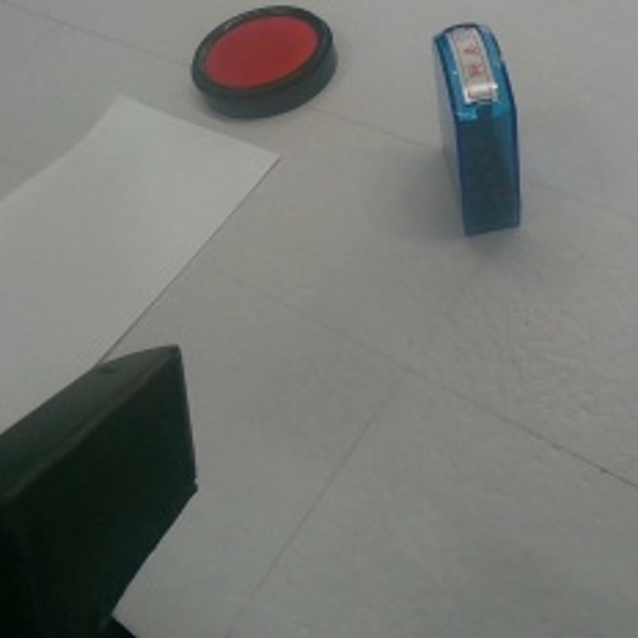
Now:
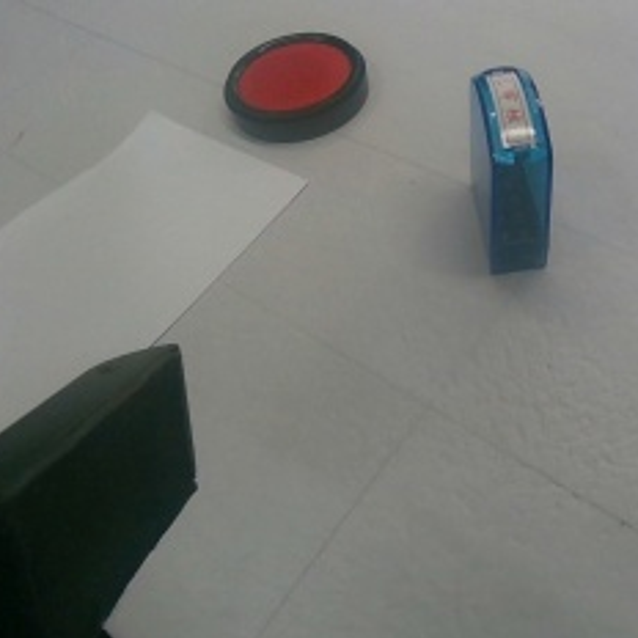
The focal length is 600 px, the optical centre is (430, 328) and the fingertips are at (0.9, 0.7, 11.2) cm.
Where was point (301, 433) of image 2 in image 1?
[282, 402]
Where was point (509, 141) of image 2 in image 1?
[471, 96]
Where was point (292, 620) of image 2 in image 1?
[282, 582]
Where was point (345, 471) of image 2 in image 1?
[327, 437]
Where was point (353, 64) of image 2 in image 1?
[319, 35]
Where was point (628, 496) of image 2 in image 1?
[608, 443]
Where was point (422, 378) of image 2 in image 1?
[400, 341]
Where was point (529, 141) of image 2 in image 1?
[491, 96]
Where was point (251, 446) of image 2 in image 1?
[234, 419]
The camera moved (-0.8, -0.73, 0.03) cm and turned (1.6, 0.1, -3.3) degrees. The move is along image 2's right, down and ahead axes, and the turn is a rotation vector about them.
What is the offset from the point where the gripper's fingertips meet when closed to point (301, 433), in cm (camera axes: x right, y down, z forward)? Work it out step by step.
Same point in image 1: (282, 402)
Lens distortion: small
With the camera's turn undone = (282, 402) rotated by (-1.6, -0.1, 3.3) degrees = (276, 410)
Parallax in x = 276 - 301 = -25 px
Pixels from centre = 276 - 430 = -154 px
Depth = (focal length * move right - pixels from centre * move ahead) / parallax = (600 * (-0.8) - (-154) * 0.03) / (-25) = (-480 - (-4.62)) / (-25) = -475.38 / (-25) = 19.0 cm
Right of the camera = (x - centre x) * depth / focal length = (301 - 430) * 19.0 / 600 = -4.1 cm
Down from the camera = (y - centre y) * depth / focal length = (433 - 328) * 19.0 / 600 = 3.3 cm
Offset = (right, down, depth) - fingertips = (-4.1, 3.3, 19.0) - (0.9, 0.7, 11.2) = (-5.0, 2.6, 7.8) cm
Between the fingers? no
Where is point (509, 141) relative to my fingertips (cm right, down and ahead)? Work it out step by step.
Same point in image 1: (471, 96)
Lens distortion: small
With the camera's turn undone = (471, 96) rotated by (-1.6, -0.1, 3.3) degrees = (482, 118)
Parallax in x = 482 - 509 = -27 px
Pixels from centre = 482 - 430 = 52 px
Depth = (focal length * move right - pixels from centre * move ahead) / parallax = (600 * (-0.8) - 52 * 0.03) / (-27) = (-480 - 1.56) / (-27) = -481.56 / (-27) = 17.8 cm
Right of the camera = (x - centre x) * depth / focal length = (509 - 430) * 17.8 / 600 = 2.3 cm
Down from the camera = (y - centre y) * depth / focal length = (141 - 328) * 17.8 / 600 = -5.5 cm
Offset = (right, down, depth) - fingertips = (2.3, -5.5, 17.8) - (0.9, 0.7, 11.2) = (1.4, -6.2, 6.6) cm
Between the fingers? no
